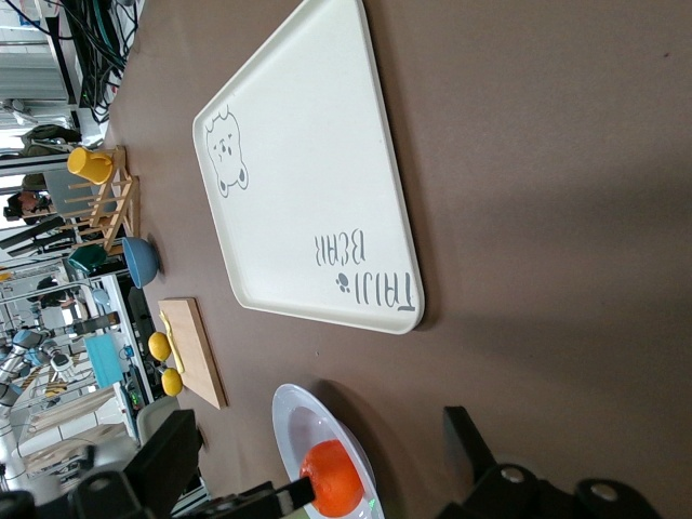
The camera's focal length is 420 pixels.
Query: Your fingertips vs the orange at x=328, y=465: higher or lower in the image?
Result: higher
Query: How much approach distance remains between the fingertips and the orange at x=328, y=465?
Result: about 24.5 cm
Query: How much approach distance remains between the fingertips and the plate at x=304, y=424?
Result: about 33.3 cm
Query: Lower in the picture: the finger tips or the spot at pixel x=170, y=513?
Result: the spot at pixel x=170, y=513
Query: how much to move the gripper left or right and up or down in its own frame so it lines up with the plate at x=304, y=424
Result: 4.1 cm to the left and 18.1 cm down
